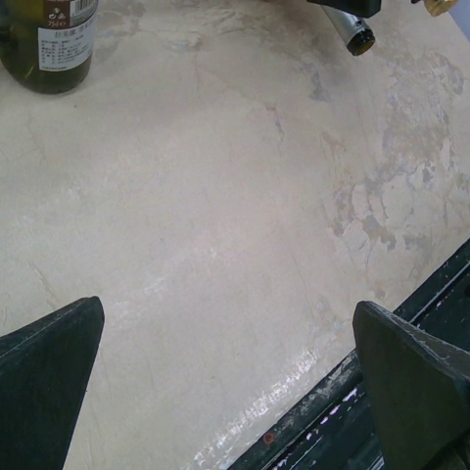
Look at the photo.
### How far are the tips of the gripper jaws from the bottle at (45, 28)?
About 26.1cm

